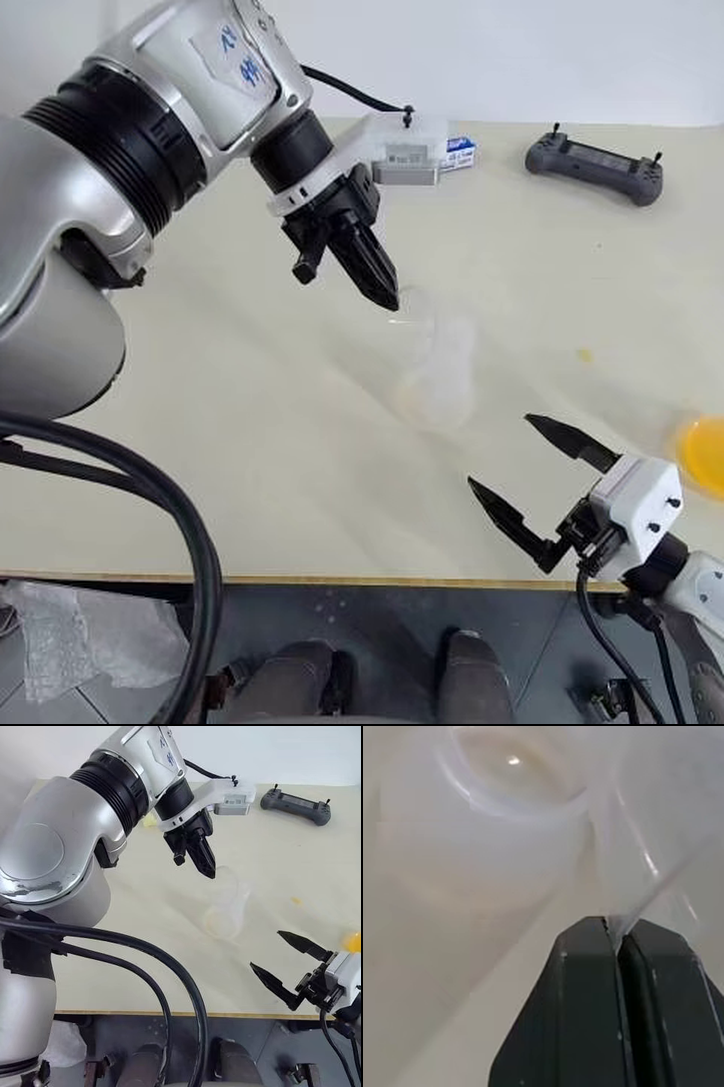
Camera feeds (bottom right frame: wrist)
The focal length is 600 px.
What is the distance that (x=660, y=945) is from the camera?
79mm

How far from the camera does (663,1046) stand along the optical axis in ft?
0.208

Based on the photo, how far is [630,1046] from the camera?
6.5 centimetres

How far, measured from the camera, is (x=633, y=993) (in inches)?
2.92

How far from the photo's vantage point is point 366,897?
0.250 m

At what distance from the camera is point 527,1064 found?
0.064 m

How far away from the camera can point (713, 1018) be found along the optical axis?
6.7cm

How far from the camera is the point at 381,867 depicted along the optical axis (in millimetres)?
251
